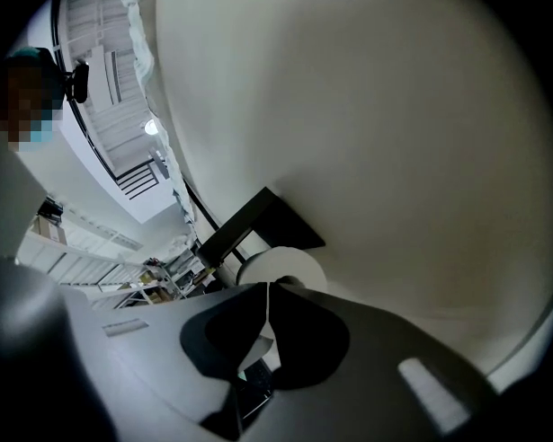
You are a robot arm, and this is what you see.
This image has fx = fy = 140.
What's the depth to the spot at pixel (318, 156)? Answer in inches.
3.5 inches.
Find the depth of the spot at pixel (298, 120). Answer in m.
0.079 metres.
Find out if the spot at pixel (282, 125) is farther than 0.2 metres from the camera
No.
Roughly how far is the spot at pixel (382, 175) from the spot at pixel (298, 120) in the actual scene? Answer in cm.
6.5 centimetres.
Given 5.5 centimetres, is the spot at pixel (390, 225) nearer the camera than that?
No.
